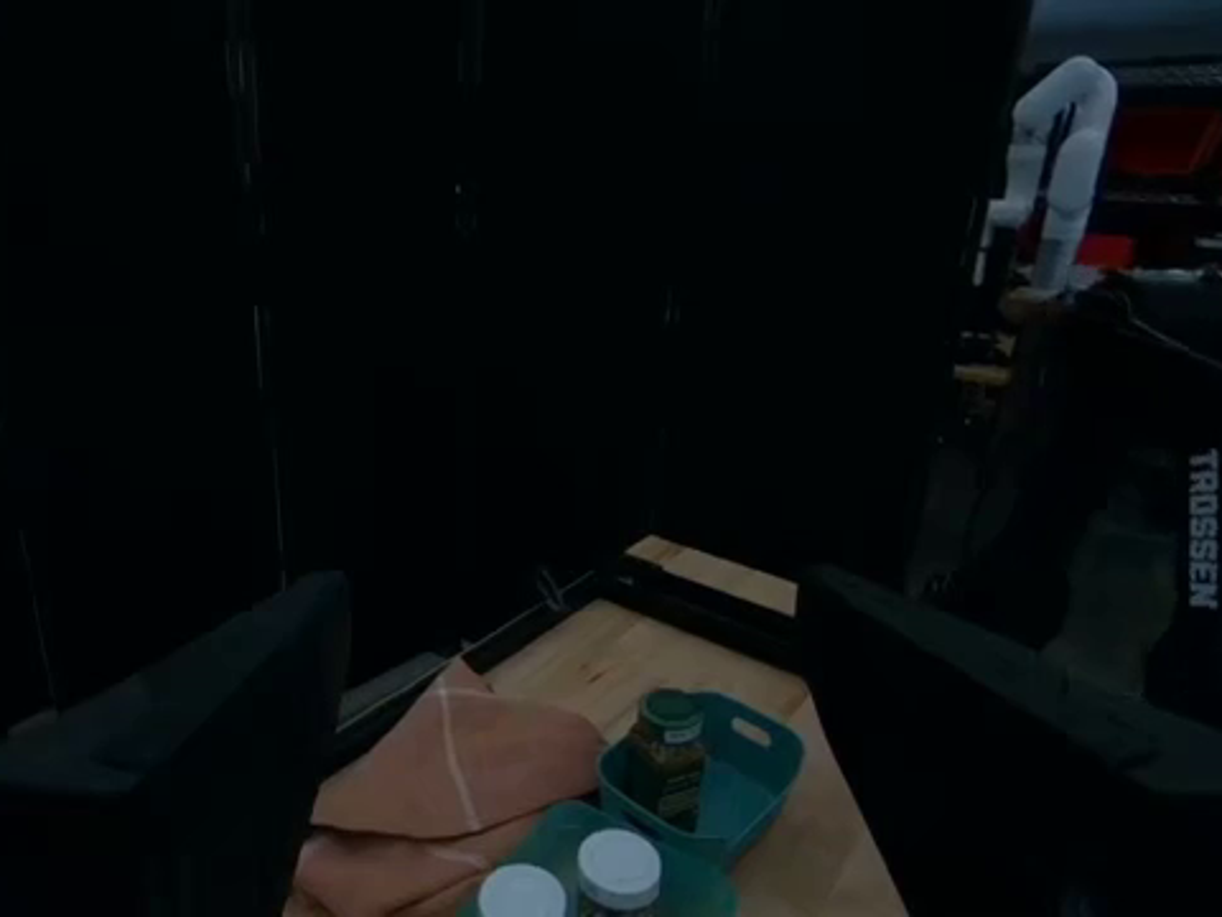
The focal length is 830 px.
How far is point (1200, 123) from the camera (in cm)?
330.1
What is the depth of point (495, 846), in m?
0.564
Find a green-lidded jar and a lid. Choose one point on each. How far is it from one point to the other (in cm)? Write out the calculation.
Green-lidded jar: at (668, 752), depth ≈ 56.2 cm
Lid: at (617, 857), depth ≈ 44.7 cm
Offset in the image plane ≈ 5.4 cm
Depth offset = 56.2 - 44.7 = 11.5 cm
Distance = √(offset in the image plane² + depth offset²) = √(5.4² + 11.5²) = 12.7 cm
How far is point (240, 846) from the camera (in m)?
0.074
